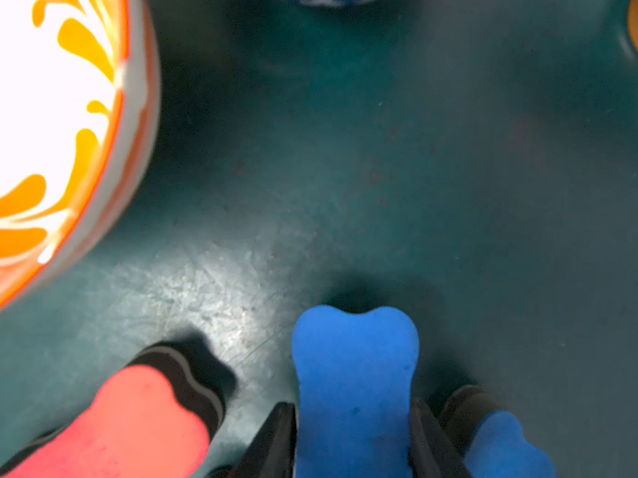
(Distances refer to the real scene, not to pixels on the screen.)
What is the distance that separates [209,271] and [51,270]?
5.4 centimetres

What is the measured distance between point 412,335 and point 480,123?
83mm

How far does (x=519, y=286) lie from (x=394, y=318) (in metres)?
0.068

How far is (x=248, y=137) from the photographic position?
0.382ft

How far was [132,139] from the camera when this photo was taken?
0.215ft

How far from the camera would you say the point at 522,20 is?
0.118 meters

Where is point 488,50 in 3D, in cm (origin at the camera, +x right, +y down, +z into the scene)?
(6.6, -6.8, 11.8)

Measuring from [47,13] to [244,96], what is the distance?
5.7cm

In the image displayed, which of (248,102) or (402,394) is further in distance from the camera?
(248,102)

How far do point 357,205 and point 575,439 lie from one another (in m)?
0.131

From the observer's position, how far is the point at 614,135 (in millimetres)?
120

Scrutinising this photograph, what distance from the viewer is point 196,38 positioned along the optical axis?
115 mm

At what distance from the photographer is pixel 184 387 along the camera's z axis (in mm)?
106

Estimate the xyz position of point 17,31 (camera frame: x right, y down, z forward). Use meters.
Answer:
(-0.088, -0.056, 0.097)

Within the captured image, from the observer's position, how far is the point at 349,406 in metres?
0.081

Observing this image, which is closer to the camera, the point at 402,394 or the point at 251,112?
the point at 402,394

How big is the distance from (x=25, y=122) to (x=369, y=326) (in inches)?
4.67

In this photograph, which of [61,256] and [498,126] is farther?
[498,126]

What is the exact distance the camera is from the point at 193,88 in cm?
11.5

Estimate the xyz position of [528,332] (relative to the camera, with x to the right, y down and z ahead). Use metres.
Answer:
(0.086, 0.036, 0.121)

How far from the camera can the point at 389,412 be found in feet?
0.262
